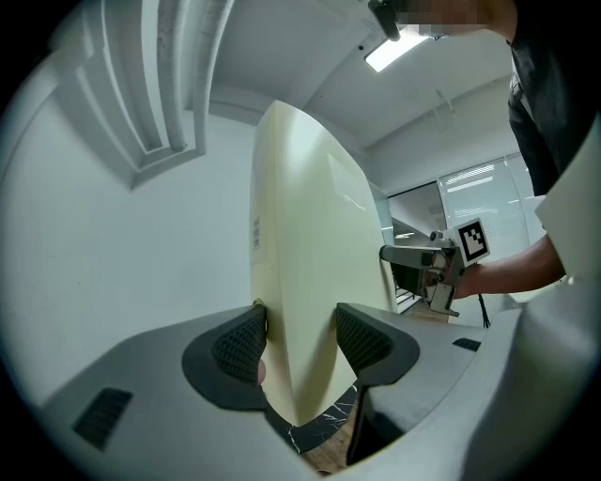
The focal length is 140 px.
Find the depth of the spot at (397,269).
About 25 cm.

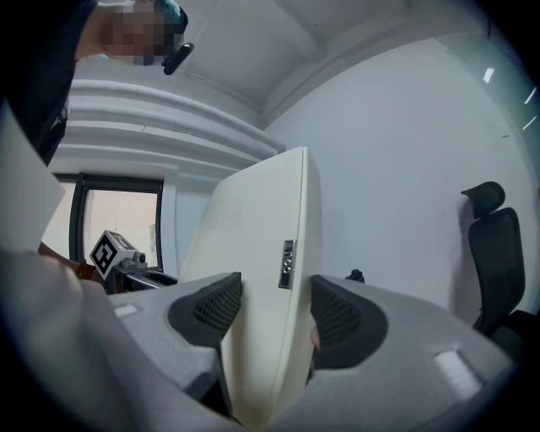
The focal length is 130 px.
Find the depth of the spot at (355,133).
About 82 cm.

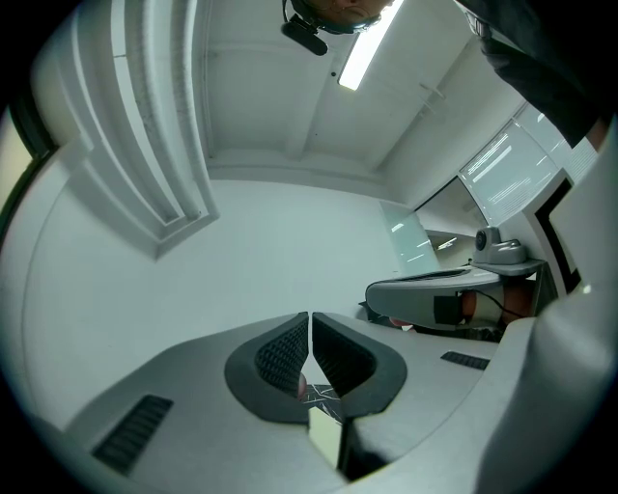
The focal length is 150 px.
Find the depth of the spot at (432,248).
About 214 cm.

